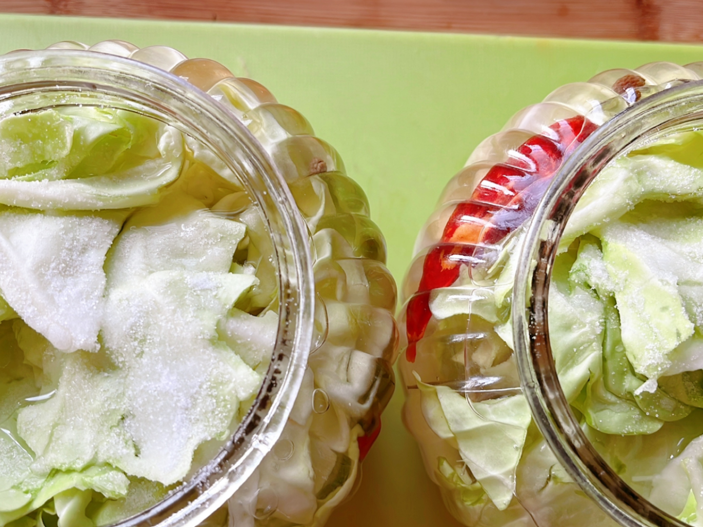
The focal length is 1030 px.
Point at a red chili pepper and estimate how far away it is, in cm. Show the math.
Position in the image: (491, 215)
Edge pixels: (405, 356), (579, 115)
Apparent size = sqrt((579 - 405)^2 + (356 - 115)^2) = 297 px
Actual size ≈ 7.5 cm
Depth = focal length * actual size / apparent size = 1030 * 7.5 / 297 = 26.0 cm
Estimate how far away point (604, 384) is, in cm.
24.3
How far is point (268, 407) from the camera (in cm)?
22.7
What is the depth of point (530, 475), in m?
0.243
